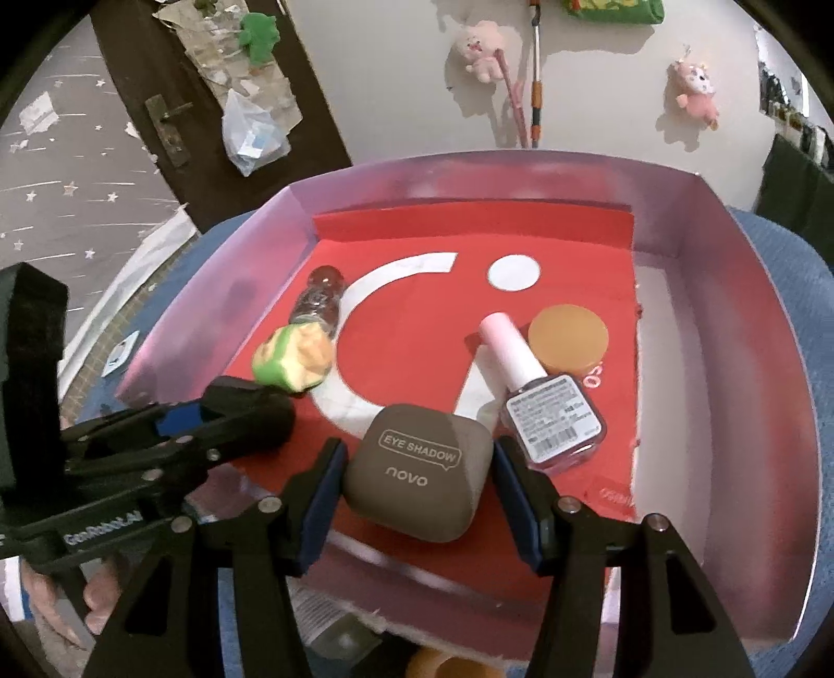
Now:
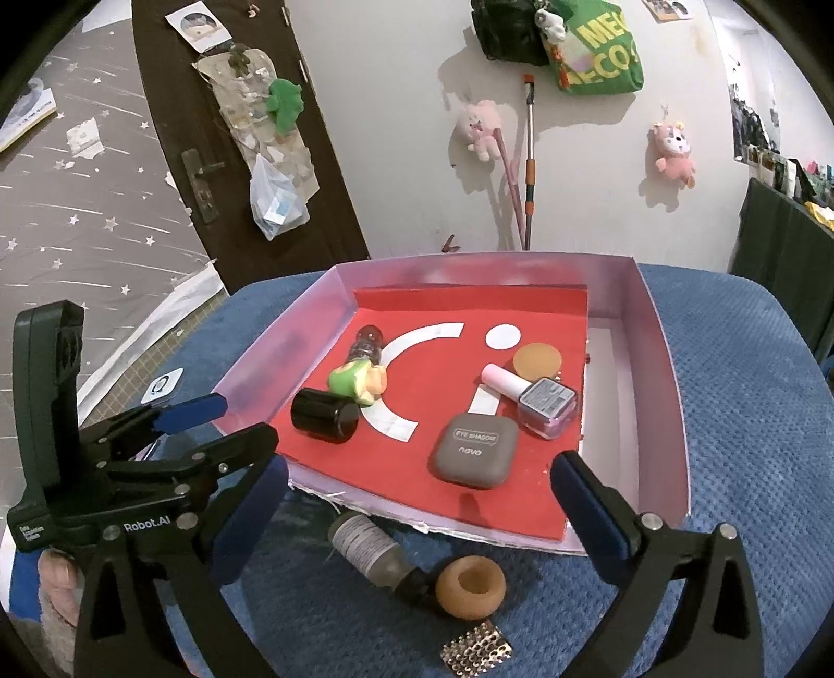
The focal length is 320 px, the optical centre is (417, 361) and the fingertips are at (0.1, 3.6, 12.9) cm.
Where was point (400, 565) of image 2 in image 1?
[358, 638]
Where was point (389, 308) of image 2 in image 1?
[358, 236]
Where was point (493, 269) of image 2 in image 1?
[499, 177]
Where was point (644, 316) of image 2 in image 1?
[717, 255]
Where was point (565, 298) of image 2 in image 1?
[602, 222]
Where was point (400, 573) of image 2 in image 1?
[359, 649]
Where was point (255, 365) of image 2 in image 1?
[189, 327]
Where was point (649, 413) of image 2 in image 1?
[726, 401]
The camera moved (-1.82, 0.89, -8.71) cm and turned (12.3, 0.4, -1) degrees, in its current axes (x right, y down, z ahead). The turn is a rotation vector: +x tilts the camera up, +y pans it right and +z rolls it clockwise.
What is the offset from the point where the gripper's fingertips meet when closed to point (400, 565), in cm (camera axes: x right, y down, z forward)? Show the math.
In image 1: (358, 638)
Lens distortion: too large to triangulate
Depth ≈ 14.5 cm
Right of the camera ≈ -0.9 cm
Down from the camera ≈ 10.8 cm
Offset = (right, down, depth) - fingertips = (-0.9, 10.8, 14.5) - (0.1, 3.6, 12.9) = (-1.0, 7.2, 1.6) cm
Between the fingers? no
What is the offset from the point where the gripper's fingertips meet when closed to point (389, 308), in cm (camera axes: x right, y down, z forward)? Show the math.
In image 1: (358, 236)
Lens distortion: too large to triangulate
Depth ≈ 35.4 cm
Right of the camera = (x - centre x) · depth / focal length = (389 - 417) · 35.4 / 320 = -3.1 cm
Down from the camera = (y - centre y) · depth / focal length = (308 - 361) · 35.4 / 320 = -5.9 cm
Offset = (right, down, depth) - fingertips = (-3.1, -5.9, 35.4) - (0.1, 3.6, 12.9) = (-3.2, -9.5, 22.5) cm
Between the fingers? no
